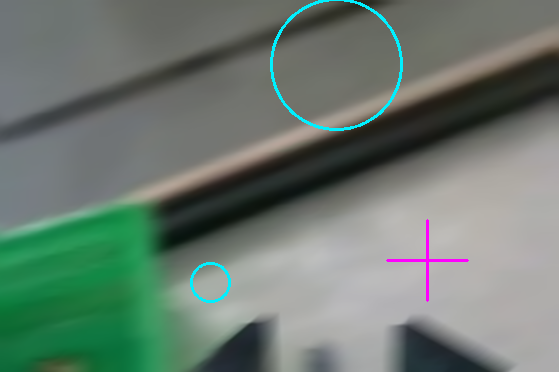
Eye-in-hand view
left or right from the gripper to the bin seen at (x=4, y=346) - left
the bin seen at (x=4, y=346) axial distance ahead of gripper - 4.6 inches
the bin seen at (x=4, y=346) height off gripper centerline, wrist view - down by 2.7 inches
